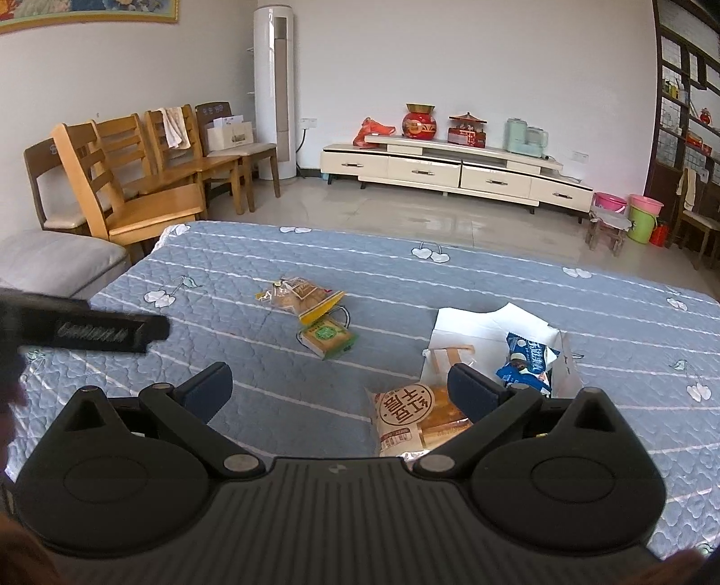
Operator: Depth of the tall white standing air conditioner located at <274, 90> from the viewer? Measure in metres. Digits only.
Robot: 2.29
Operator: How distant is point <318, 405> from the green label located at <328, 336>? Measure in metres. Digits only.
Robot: 0.09
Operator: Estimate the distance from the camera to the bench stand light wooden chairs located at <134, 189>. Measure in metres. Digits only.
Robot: 1.32
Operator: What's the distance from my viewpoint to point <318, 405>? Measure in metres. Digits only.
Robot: 0.31
